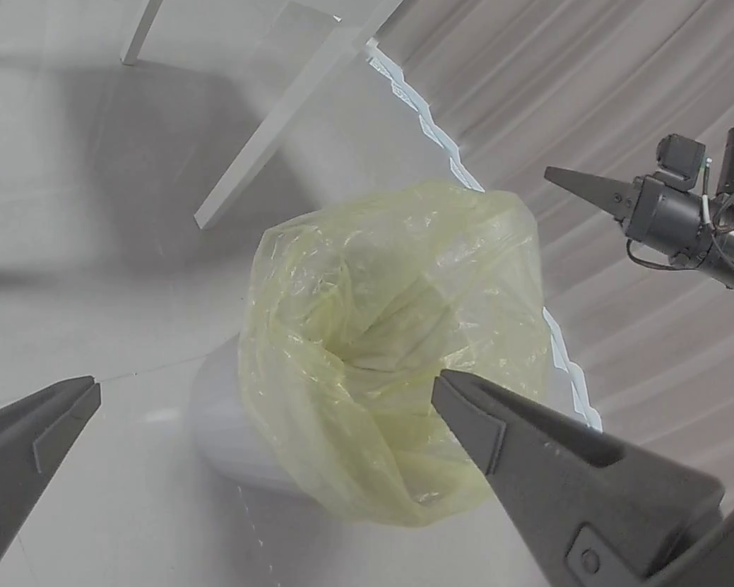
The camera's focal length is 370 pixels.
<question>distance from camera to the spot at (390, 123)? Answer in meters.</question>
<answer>Maybe 1.187 m.</answer>
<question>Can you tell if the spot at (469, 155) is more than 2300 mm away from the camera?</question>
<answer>no</answer>
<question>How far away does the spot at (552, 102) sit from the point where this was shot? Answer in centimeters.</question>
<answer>Around 118.4 cm.</answer>
